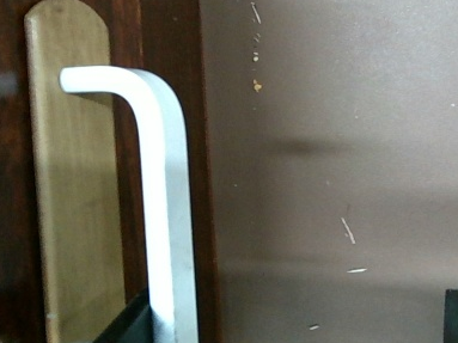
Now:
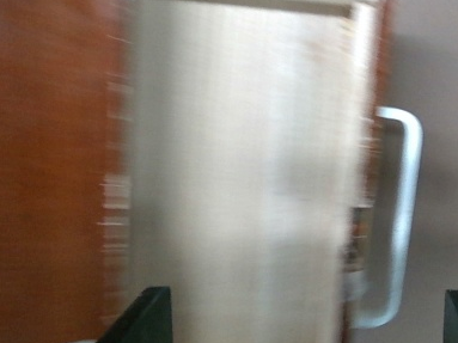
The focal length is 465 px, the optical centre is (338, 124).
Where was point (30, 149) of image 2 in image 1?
out of view
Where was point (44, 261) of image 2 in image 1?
out of view
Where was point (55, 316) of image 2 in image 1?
out of view
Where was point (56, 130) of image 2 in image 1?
out of view
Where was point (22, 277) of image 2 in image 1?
out of view
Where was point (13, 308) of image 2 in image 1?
out of view
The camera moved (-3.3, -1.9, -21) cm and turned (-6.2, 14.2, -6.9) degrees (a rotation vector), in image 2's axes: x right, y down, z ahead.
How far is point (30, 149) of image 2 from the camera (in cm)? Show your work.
Match in image 1: out of view, so can't triangulate
Depth by eye ≈ 26.8 cm
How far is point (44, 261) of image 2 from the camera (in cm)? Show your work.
Match in image 1: out of view, so can't triangulate
Depth by eye ≈ 27.9 cm
